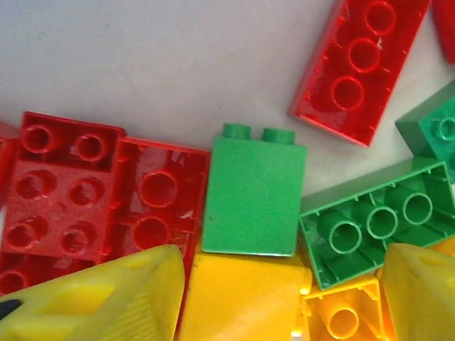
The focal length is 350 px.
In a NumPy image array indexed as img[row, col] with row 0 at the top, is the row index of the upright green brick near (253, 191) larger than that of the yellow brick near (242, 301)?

no

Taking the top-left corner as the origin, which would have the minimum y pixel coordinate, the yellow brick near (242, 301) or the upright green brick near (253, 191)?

the upright green brick

